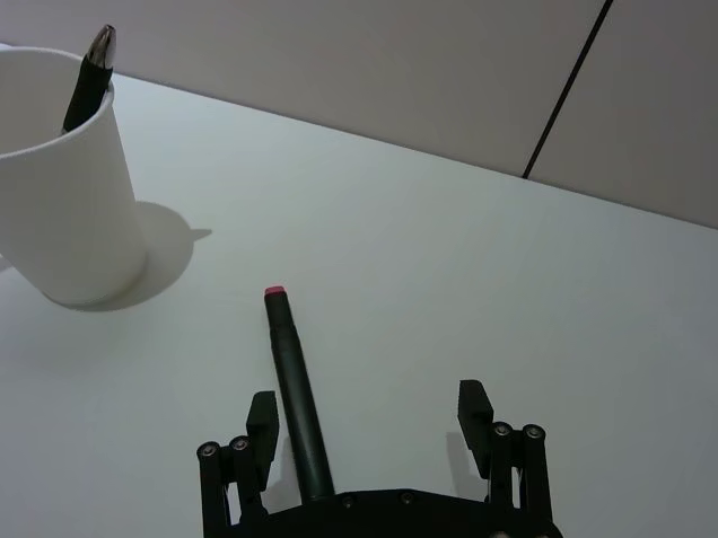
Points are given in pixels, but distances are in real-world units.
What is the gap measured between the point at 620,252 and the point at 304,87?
0.274 metres

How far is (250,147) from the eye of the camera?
35.5 cm

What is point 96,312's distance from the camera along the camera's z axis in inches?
10.02

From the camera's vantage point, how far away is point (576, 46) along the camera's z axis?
280 millimetres

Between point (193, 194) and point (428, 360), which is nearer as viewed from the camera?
point (428, 360)

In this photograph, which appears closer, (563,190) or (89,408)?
(89,408)

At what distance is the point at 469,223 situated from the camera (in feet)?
1.080

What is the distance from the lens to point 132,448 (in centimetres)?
21.6

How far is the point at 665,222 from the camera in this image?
350mm

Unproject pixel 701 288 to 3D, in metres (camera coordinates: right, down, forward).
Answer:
(0.248, 0.014, 0.320)

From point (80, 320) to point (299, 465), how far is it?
152 mm

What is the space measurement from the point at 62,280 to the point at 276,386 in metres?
0.123

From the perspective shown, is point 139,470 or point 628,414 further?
point 628,414

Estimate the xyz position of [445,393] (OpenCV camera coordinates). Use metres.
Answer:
(0.049, 0.071, 0.253)

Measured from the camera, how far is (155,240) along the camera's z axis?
0.292 metres

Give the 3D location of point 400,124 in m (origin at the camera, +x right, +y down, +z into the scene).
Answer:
(0.033, -0.116, 0.357)

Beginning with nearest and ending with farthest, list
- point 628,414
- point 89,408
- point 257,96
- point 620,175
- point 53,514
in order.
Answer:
1. point 53,514
2. point 89,408
3. point 628,414
4. point 620,175
5. point 257,96

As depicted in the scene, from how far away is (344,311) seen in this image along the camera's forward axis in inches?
10.89

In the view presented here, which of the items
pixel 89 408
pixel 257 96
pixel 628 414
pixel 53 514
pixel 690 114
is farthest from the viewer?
pixel 257 96

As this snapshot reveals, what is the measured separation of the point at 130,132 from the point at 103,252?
0.169 metres

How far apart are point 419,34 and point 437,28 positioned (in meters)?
0.013

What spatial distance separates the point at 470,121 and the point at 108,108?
24.7 centimetres

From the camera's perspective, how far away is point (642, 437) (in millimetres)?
252
